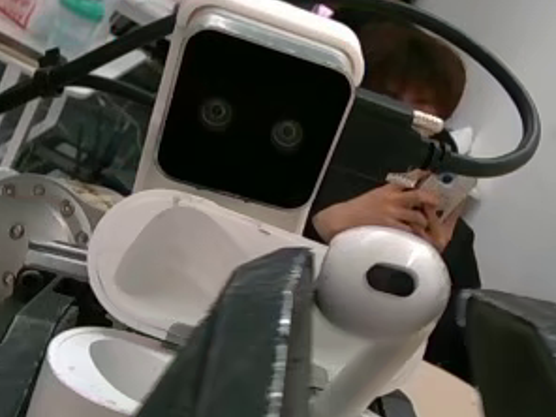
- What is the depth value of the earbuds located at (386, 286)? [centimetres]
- 9.6 cm
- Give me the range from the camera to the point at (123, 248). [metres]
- 0.154 m
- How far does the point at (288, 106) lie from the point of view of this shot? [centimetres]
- 17.7 cm
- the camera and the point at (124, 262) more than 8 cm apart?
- Yes
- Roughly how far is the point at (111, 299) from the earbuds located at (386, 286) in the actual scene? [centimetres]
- 7.0 cm
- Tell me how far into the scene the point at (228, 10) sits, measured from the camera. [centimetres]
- 17.6 cm
